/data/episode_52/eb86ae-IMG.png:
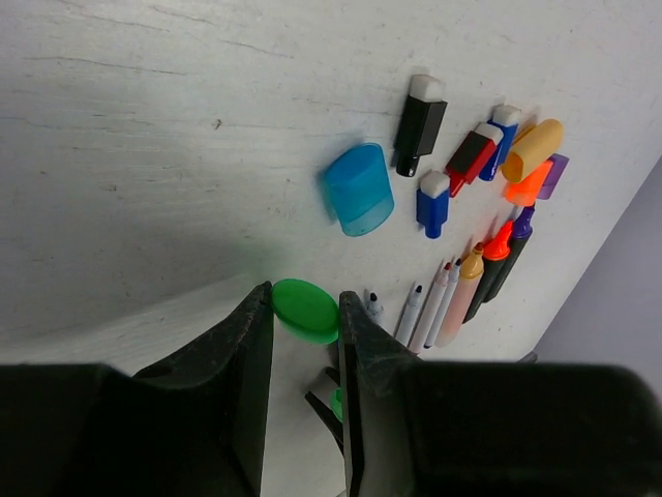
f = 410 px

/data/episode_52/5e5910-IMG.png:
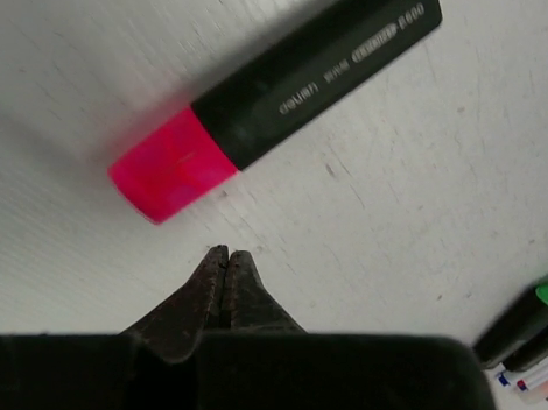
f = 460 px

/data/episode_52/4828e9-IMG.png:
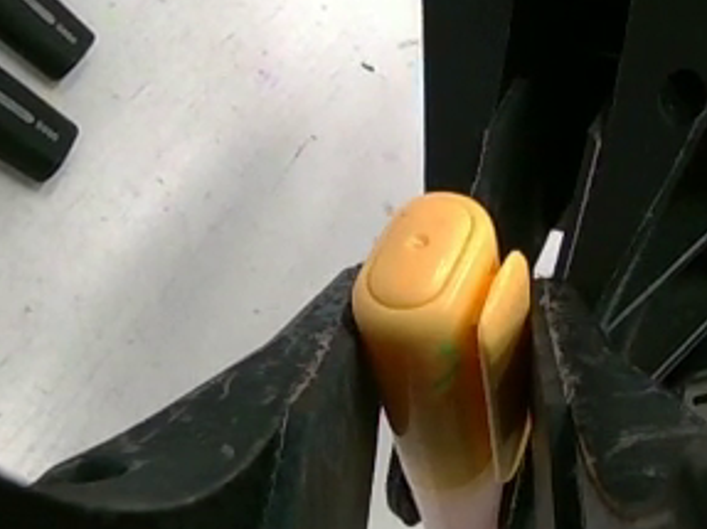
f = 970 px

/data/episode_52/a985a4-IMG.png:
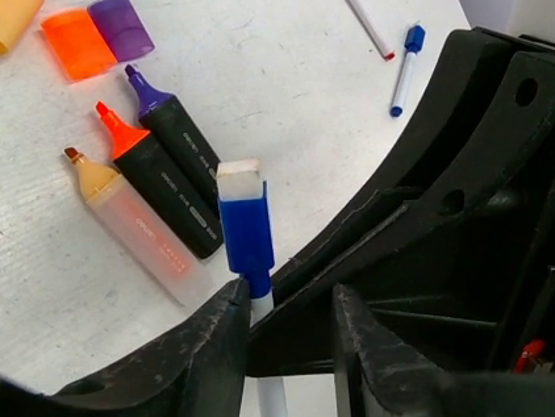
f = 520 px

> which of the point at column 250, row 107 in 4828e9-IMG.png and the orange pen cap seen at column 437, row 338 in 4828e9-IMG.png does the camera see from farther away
point at column 250, row 107 in 4828e9-IMG.png
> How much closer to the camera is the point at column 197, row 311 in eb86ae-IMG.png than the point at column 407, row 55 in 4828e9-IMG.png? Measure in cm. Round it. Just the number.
33
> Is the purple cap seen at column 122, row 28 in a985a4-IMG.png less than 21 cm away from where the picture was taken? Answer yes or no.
no
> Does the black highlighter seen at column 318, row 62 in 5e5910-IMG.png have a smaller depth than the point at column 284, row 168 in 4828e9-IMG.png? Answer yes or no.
yes
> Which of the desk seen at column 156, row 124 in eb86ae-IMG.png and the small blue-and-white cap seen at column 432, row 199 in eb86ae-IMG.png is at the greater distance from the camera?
small blue-and-white cap
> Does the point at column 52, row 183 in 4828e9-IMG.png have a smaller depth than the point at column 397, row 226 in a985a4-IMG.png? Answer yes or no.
no
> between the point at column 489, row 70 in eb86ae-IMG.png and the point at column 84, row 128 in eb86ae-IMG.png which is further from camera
point at column 489, row 70 in eb86ae-IMG.png
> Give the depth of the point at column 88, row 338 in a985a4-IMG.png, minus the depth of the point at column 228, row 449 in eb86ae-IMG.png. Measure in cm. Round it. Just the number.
18
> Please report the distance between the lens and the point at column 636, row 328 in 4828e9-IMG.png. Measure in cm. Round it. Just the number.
18
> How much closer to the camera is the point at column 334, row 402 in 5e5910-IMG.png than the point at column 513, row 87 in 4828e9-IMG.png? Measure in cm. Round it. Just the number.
13
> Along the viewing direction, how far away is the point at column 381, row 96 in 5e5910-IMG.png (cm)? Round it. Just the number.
16
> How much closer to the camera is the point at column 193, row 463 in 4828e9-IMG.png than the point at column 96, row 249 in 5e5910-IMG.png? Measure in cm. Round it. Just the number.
8
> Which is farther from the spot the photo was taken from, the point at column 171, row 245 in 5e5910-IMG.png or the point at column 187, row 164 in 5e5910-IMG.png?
point at column 171, row 245 in 5e5910-IMG.png
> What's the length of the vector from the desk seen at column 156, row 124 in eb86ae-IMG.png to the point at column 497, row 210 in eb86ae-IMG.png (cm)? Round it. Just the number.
24
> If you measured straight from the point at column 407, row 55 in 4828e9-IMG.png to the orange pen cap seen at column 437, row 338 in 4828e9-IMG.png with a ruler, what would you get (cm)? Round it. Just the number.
39
